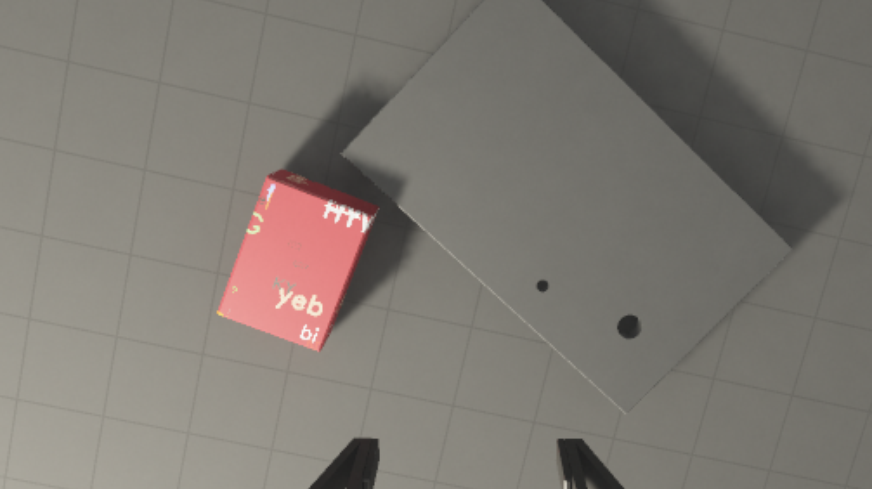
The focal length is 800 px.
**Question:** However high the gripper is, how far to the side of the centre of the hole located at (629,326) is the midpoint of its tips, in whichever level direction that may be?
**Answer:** 6.3 cm

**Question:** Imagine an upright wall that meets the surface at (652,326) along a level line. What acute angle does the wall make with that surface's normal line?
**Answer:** 0 deg

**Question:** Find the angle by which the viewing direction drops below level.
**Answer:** 78 deg

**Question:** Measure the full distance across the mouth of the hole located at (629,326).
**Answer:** 0.9 cm

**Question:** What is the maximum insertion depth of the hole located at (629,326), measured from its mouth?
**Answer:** 0.8 cm

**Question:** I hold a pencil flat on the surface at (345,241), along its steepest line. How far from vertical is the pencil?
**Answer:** 90 deg

